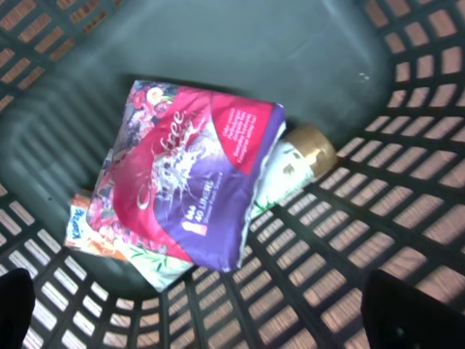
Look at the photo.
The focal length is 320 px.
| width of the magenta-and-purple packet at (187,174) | 11.5 cm |
